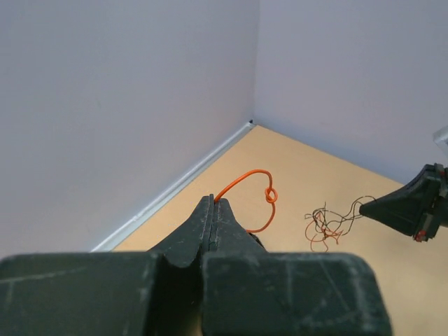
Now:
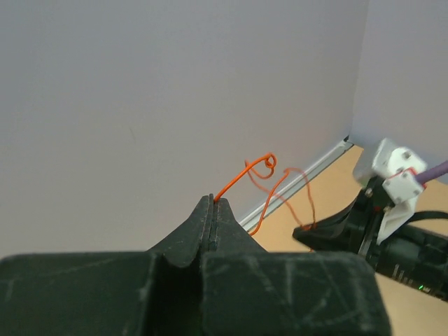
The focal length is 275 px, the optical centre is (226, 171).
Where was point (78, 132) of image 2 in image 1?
[62, 99]
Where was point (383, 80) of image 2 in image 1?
[272, 77]
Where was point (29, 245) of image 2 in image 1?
[18, 189]
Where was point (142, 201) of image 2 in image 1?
[104, 159]
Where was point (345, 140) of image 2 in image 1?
[250, 122]
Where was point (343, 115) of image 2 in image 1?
[247, 102]
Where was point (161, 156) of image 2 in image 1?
[119, 123]
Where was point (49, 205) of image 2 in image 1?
[36, 156]
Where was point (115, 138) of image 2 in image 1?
[88, 106]
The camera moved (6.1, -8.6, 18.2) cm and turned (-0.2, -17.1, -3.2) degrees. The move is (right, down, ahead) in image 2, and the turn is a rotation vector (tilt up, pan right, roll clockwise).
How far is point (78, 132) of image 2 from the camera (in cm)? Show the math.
In image 1: (62, 99)
Lens distortion: small
With the camera's turn undone = (62, 99) rotated by (0.2, 17.1, 3.2) degrees = (162, 100)
Shift in x = 162 - 78 = 84 px
Pixels from centre = 162 - 226 = -64 px
Depth = (focal length × move right - pixels from centre × move ahead) / shift = (275 × 6.1 - (-64) × 18.2) / 84 = (1677.5 - (-1164.8)) / 84 = 2842.3 / 84 = 33.8 cm
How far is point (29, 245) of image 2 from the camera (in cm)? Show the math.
In image 1: (18, 189)
Lens distortion: small
With the camera's turn undone = (18, 189) rotated by (0.2, 17.1, 3.2) degrees = (125, 178)
Shift in x = 125 - 29 = 96 px
Pixels from centre = 125 - 226 = -101 px
Depth = (focal length × move right - pixels from centre × move ahead) / shift = (275 × 6.1 - (-101) × 18.2) / 96 = (1677.5 - (-1838.2)) / 96 = 3515.7 / 96 = 36.6 cm
